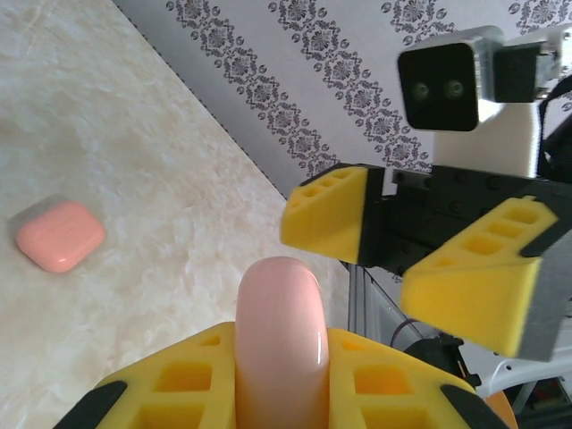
**Before the grasp: does the pale pink case fit within a 100 mm grip aperture?**
yep

